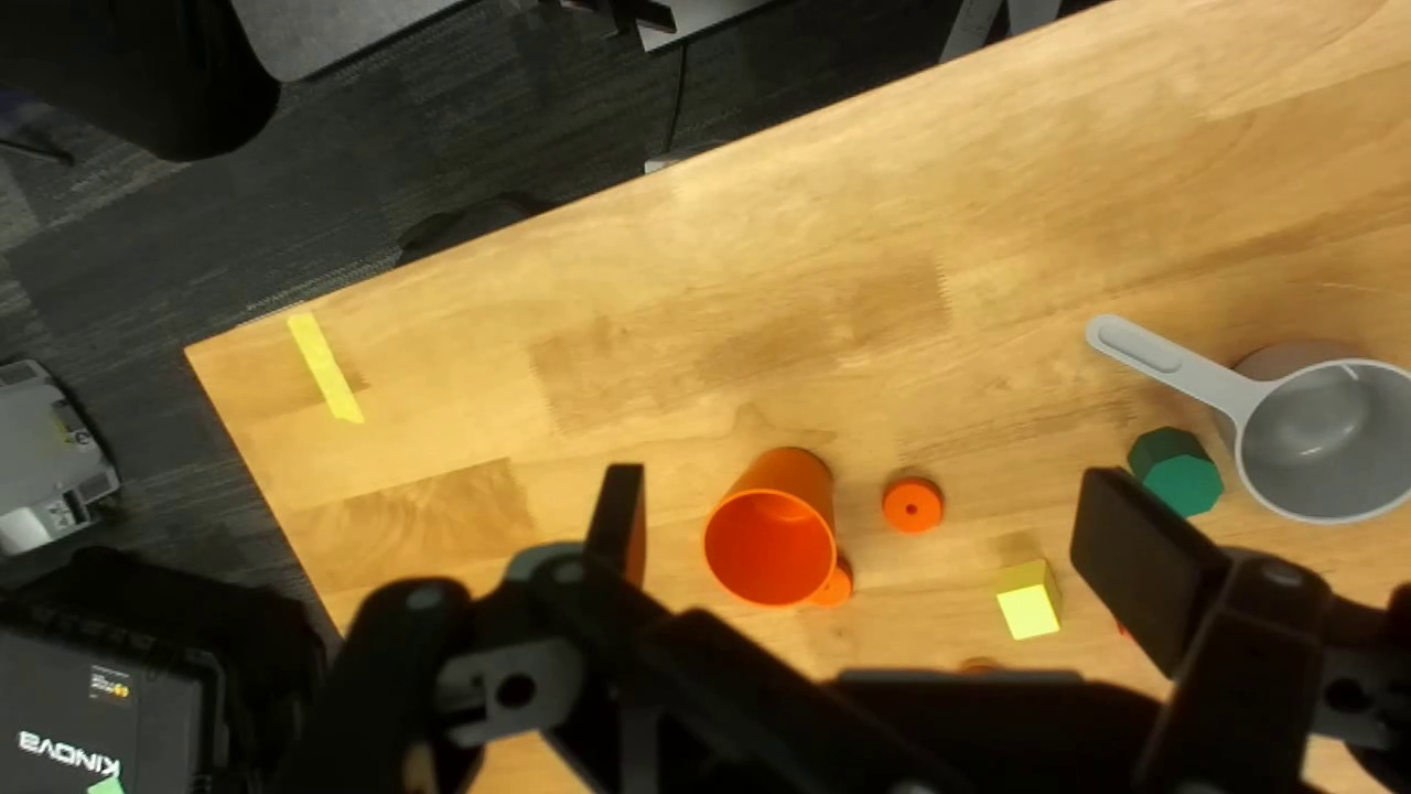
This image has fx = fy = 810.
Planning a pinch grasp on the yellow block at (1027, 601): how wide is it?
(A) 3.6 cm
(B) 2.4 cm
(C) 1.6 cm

A

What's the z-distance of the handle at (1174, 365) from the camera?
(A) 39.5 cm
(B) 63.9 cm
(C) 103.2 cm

A

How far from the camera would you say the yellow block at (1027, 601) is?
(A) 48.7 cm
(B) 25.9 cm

A

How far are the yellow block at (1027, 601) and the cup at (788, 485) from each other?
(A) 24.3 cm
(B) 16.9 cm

B

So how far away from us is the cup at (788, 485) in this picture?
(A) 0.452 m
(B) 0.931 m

A

